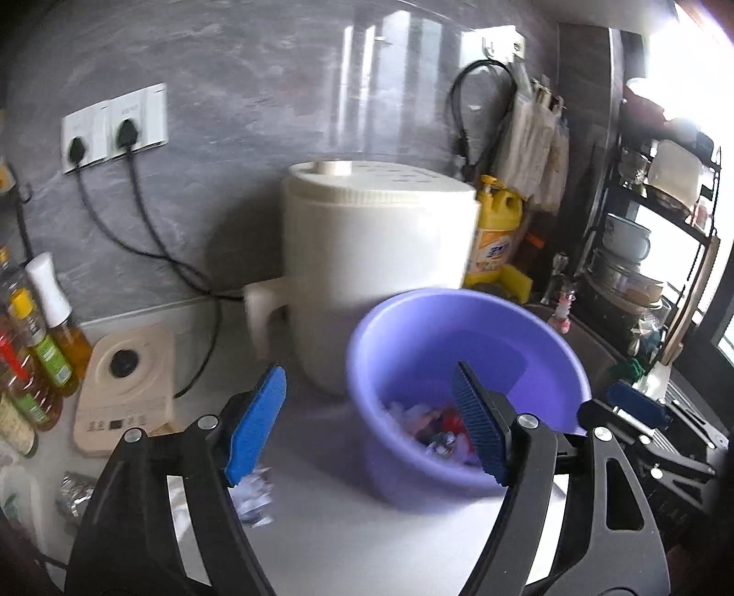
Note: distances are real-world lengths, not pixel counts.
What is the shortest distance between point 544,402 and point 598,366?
37.6 centimetres

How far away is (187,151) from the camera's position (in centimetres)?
28.9

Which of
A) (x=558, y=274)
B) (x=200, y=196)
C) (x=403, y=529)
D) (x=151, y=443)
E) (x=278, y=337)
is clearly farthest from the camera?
(x=558, y=274)

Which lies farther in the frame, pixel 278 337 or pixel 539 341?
pixel 278 337

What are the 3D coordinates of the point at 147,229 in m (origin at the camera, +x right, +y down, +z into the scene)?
(-0.318, -0.095, 0.312)

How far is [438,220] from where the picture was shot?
0.799 ft

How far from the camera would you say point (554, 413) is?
0.19 m

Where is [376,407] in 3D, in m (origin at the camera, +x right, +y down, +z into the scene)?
(0.006, 0.065, 0.153)

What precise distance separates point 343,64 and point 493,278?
0.53 m

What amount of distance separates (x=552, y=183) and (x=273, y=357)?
68.0 centimetres

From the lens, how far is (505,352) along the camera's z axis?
266 millimetres

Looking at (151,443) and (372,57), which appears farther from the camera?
(372,57)

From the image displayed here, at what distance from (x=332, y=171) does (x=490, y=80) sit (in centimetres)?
45.4

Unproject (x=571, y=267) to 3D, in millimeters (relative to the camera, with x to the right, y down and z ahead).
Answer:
(519, -69, 573)

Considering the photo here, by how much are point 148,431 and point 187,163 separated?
1.133 ft

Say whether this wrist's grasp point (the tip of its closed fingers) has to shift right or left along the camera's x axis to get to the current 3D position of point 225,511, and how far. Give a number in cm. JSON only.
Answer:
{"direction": "left", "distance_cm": 3.0}

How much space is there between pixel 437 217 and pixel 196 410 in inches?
14.17

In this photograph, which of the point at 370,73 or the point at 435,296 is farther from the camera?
the point at 370,73

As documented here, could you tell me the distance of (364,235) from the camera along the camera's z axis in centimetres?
22.5

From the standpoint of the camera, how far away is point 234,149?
321 mm

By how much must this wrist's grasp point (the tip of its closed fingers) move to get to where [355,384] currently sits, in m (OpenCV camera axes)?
(-0.006, 0.020, 0.035)

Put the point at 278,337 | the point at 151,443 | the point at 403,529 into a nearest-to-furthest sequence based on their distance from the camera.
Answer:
the point at 151,443 < the point at 403,529 < the point at 278,337

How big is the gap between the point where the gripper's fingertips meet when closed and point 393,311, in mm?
114

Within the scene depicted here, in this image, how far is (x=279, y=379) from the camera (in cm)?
10.9

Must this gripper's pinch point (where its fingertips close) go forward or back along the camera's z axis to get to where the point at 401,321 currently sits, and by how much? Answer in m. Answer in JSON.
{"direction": "forward", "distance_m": 0.123}

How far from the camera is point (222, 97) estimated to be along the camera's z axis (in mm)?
271

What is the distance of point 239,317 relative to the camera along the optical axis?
1.445 feet
